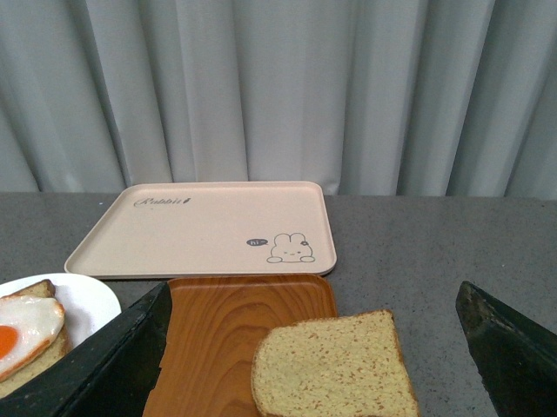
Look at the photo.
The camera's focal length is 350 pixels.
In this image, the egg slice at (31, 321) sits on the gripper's left.
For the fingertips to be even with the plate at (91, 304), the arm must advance 21.1 cm.
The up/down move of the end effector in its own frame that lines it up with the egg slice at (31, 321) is 20.2 cm down.
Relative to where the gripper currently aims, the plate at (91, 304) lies 22.3 cm left and 21.9 cm down.
